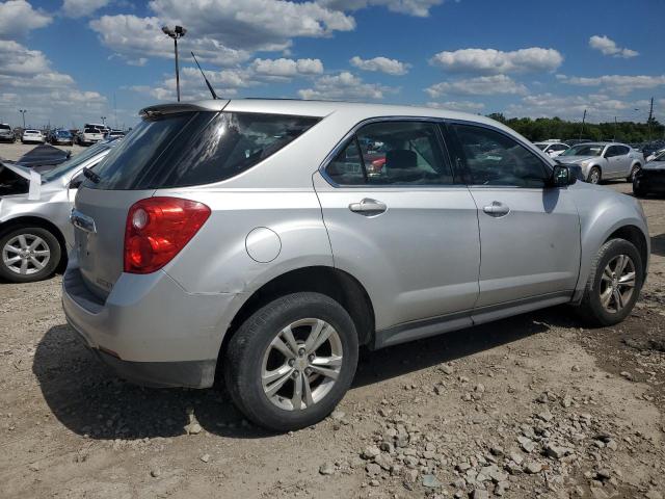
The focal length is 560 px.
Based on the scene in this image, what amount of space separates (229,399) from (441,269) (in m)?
1.52

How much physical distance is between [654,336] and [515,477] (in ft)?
8.12

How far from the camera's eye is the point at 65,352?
4215mm

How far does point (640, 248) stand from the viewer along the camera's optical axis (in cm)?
486

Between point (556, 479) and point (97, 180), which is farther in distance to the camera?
point (97, 180)

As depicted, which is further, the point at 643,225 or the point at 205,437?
the point at 643,225

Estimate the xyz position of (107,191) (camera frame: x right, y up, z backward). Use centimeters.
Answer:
(-121, 31, -303)

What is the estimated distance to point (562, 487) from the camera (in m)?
2.63

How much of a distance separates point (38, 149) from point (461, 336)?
921 cm

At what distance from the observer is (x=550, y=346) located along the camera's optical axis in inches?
171

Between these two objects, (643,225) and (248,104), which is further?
(643,225)

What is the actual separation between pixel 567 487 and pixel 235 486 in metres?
1.55

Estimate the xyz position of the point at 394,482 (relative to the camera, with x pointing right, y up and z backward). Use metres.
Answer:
(0.29, -1.11, -2.67)

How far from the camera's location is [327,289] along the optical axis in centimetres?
319

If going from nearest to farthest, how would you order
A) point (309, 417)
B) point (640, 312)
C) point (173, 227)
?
1. point (173, 227)
2. point (309, 417)
3. point (640, 312)

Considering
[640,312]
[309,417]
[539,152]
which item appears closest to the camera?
[309,417]

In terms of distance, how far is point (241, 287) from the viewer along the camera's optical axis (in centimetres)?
272

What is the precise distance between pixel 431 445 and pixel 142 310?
1633mm

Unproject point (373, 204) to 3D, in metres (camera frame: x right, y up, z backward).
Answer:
(0.23, 0.25, -3.14)

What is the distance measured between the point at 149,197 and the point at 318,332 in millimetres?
1103

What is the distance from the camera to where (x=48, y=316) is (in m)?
5.06

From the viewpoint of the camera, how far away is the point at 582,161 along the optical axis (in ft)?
64.0

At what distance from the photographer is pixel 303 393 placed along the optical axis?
305 cm
